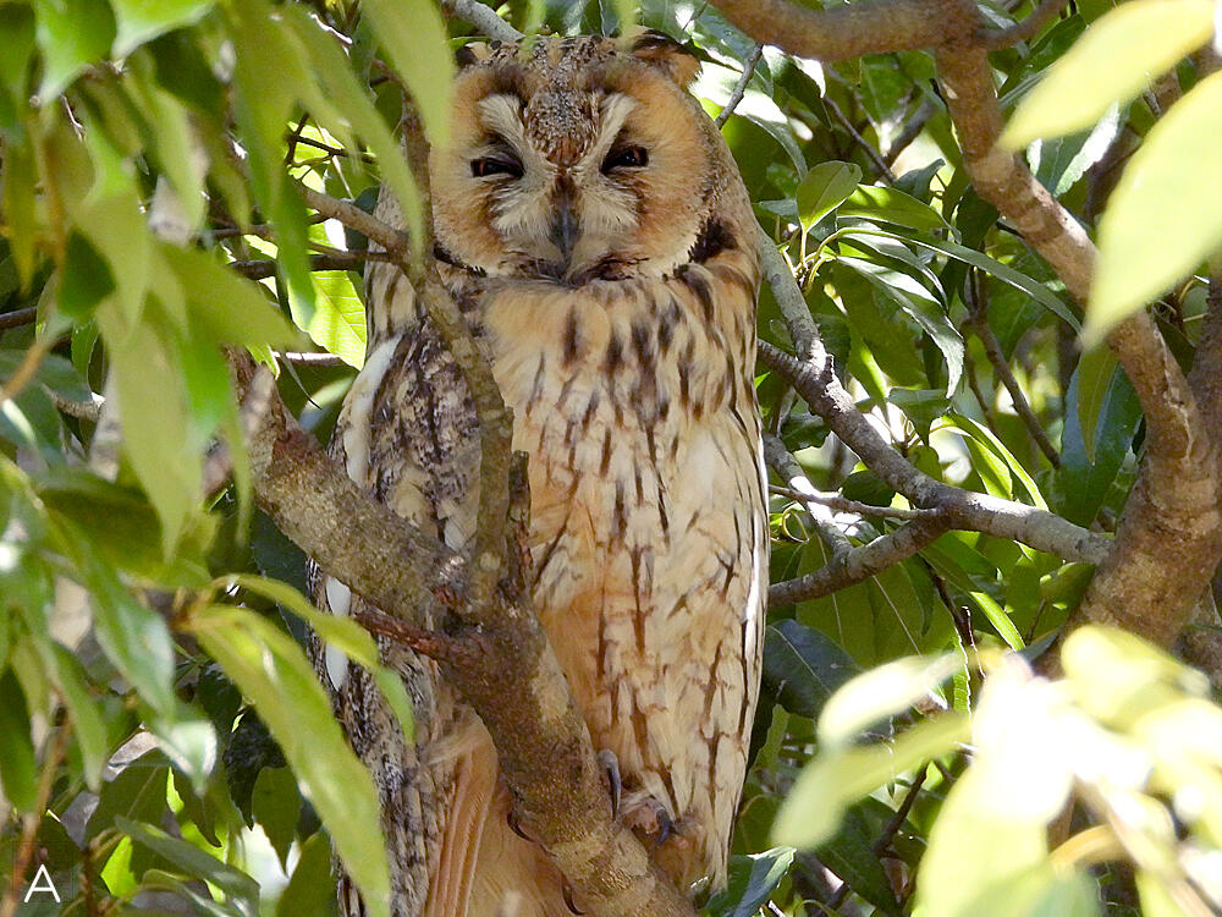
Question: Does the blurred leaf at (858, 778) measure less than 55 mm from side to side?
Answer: Yes

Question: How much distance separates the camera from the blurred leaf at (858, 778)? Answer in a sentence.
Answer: From the viewpoint of this photo, the blurred leaf at (858, 778) is 673 mm away.

